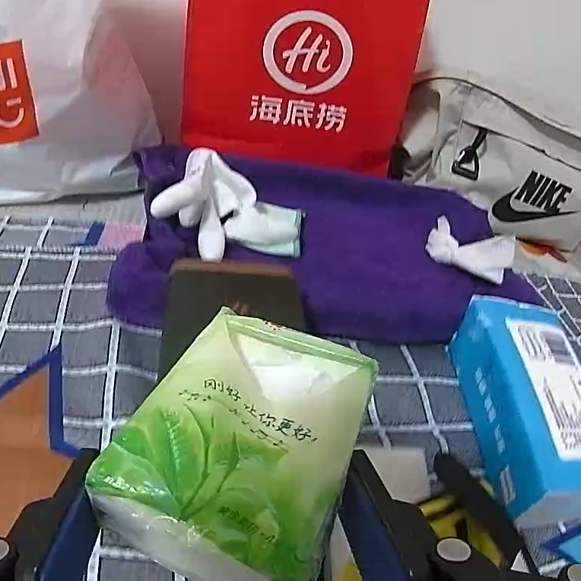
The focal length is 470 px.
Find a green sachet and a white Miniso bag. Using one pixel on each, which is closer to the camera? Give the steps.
Green sachet: pixel (222, 478), depth: about 9.7 cm
White Miniso bag: pixel (23, 94), depth: about 31.1 cm
Depths: 9.7 < 31.1
Closer to the camera: green sachet
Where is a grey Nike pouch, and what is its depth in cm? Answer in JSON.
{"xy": [534, 173], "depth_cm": 43.5}
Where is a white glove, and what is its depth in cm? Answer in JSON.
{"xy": [484, 259], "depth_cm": 38.8}
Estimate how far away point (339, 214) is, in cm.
45.7
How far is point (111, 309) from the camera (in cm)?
31.9
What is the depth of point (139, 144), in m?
0.421
